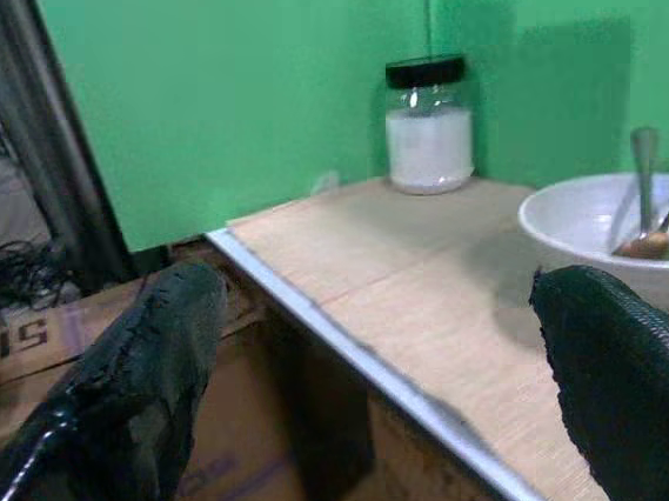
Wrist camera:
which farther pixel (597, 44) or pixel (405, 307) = pixel (597, 44)
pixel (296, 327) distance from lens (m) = 0.371
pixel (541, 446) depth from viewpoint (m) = 0.227
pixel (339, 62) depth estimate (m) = 0.583
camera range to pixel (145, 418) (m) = 0.064
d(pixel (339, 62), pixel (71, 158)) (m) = 0.900
